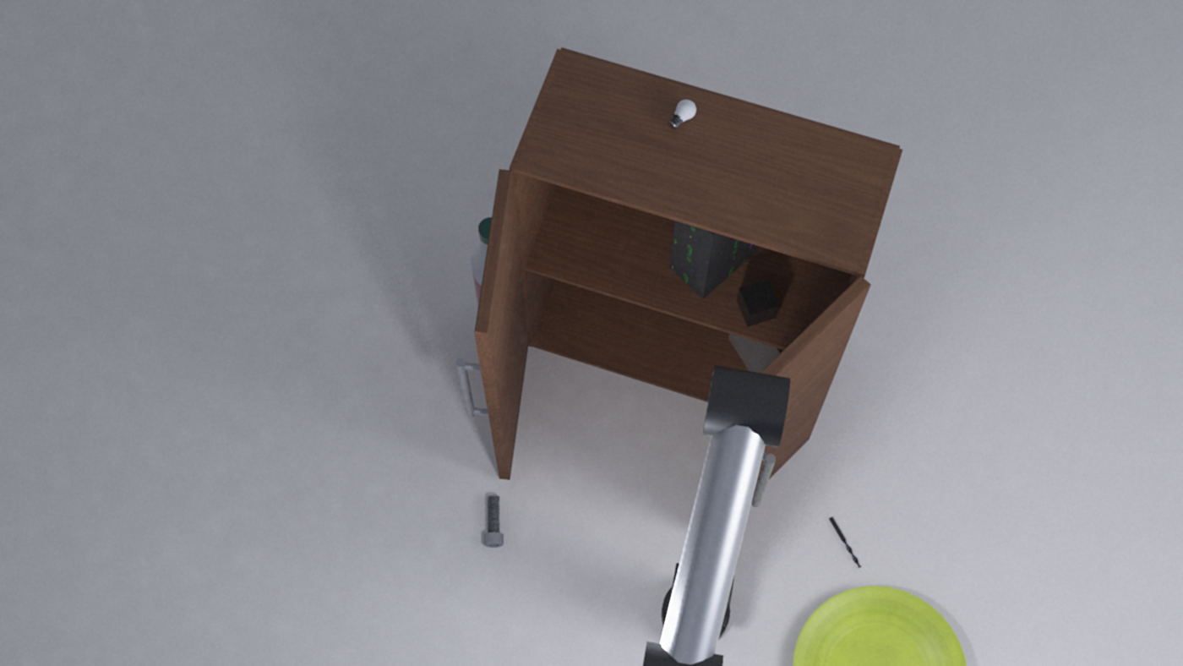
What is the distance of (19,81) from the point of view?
89.99 inches

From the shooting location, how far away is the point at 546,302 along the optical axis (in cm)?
214.1

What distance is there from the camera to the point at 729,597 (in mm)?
1854

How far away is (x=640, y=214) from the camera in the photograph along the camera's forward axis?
1926 mm

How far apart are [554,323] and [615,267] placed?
0.258 metres

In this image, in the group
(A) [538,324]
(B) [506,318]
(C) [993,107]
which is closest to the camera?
(B) [506,318]

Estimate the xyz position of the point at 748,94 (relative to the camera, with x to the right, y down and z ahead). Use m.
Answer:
(0.223, -0.340, 2.280)

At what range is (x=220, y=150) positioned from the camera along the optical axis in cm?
224.4

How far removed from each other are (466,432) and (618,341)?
23.5 centimetres

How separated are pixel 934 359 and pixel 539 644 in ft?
2.109

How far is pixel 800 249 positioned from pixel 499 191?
316mm

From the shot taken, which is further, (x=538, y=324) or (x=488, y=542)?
(x=538, y=324)

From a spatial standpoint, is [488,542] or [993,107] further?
[993,107]

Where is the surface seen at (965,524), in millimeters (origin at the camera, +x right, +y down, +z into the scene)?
(477, 244, 2040)

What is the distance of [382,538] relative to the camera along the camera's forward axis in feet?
6.664

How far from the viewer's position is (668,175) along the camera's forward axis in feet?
5.481

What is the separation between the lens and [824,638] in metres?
1.973

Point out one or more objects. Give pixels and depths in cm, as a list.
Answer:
- cube (757,302): 184.3 cm
